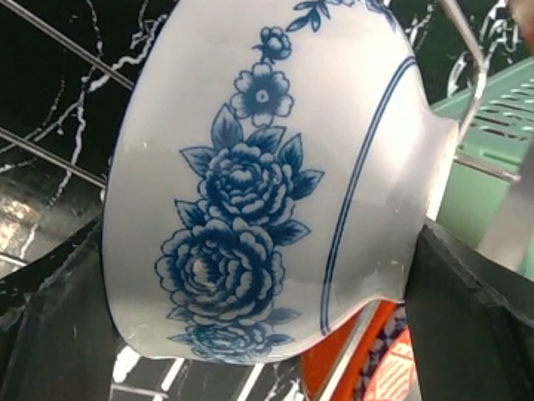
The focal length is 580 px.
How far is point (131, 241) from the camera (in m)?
0.114
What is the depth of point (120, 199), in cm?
11.4
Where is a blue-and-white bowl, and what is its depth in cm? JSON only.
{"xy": [282, 164], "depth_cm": 11.1}
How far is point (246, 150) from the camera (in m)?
0.111
